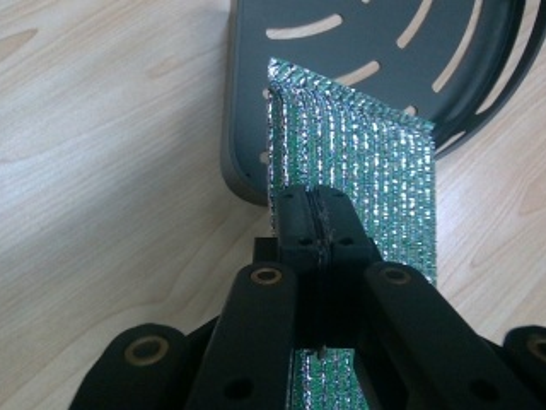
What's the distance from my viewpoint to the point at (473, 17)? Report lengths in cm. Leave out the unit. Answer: 27.8
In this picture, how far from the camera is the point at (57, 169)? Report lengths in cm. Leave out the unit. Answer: 20.2
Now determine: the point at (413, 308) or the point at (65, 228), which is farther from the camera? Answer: point at (65, 228)
